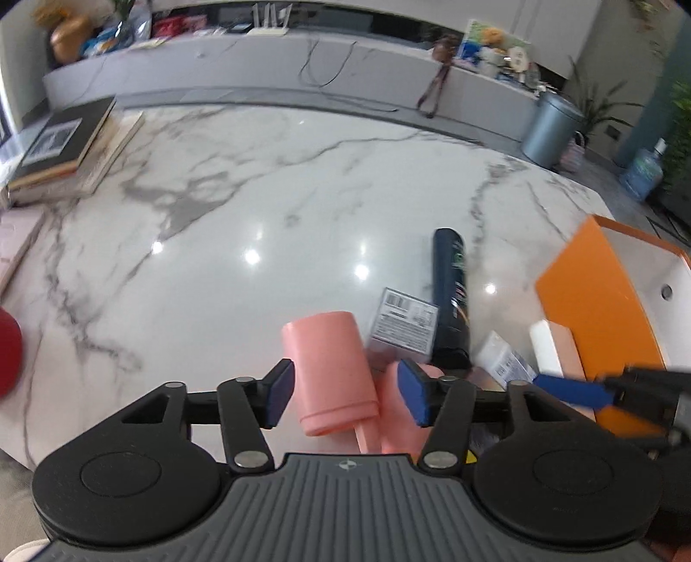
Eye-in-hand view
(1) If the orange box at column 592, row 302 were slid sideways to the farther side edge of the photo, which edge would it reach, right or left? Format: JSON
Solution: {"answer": "left"}
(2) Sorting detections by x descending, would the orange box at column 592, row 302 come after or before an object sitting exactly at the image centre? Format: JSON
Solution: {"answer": "before"}
